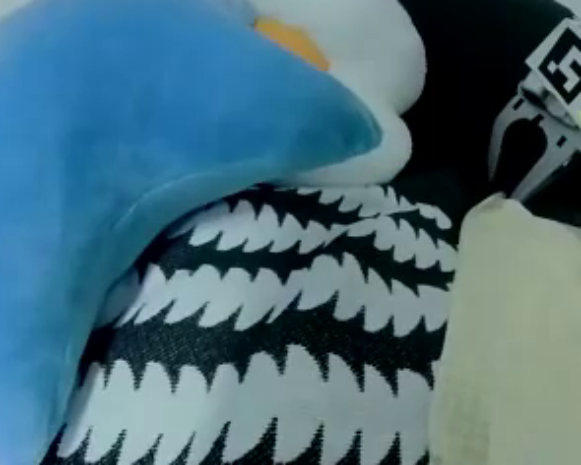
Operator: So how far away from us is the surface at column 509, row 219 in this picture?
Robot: It's about 24 centimeters away.
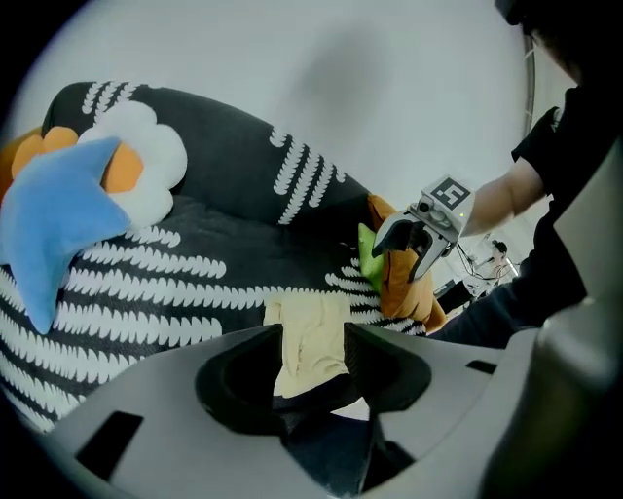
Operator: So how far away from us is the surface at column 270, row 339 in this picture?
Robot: It's about 8 centimeters away.
